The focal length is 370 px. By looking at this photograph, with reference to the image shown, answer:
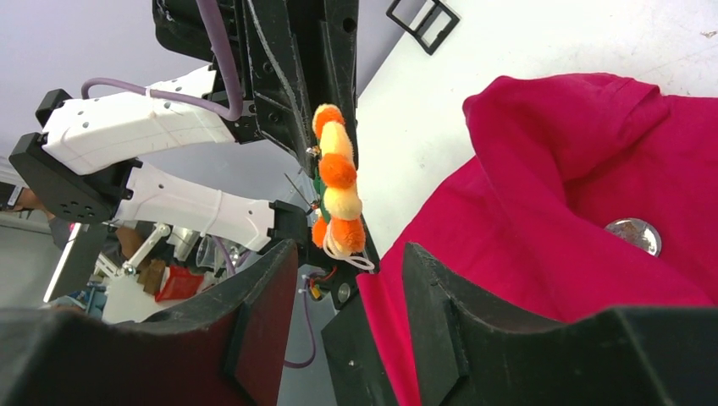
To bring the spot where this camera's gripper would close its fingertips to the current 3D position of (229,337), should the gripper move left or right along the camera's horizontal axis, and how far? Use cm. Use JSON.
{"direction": "left", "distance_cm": 2.0}

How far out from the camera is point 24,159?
347mm

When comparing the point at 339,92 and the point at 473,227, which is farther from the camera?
the point at 473,227

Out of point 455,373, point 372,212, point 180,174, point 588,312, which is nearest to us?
point 455,373

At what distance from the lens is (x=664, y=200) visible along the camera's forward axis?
0.962 feet

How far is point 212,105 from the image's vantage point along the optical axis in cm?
32.2

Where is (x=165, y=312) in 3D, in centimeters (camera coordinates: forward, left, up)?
(7.4, 3.9, -2.2)

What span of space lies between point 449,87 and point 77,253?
36.67 inches

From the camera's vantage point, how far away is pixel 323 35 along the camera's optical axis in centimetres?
20.0

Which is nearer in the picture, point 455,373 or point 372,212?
point 455,373

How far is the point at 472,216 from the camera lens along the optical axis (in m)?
0.44

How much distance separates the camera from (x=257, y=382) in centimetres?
8.7

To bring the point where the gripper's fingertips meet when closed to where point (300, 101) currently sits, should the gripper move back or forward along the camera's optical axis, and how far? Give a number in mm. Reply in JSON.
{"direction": "forward", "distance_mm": 33}

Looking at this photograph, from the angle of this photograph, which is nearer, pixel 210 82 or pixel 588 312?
pixel 588 312

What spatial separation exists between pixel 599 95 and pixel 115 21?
680 mm

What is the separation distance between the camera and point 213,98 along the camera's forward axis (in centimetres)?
32.6

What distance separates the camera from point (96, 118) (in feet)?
1.15

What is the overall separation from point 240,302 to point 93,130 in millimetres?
359

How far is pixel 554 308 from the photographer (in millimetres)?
336

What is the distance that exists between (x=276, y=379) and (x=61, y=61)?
2.385ft

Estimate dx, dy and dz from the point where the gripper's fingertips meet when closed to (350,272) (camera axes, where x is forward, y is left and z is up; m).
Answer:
(0.442, 0.007, -0.095)

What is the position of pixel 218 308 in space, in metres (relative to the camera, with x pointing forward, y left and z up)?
(0.077, 0.029, -0.022)

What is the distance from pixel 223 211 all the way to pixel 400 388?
32.2 cm

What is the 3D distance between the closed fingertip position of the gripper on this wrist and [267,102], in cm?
12.3

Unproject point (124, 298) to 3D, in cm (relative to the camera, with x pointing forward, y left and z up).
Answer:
(249.4, 159.3, -65.7)

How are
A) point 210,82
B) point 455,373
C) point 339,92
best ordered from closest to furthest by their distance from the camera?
point 455,373, point 339,92, point 210,82
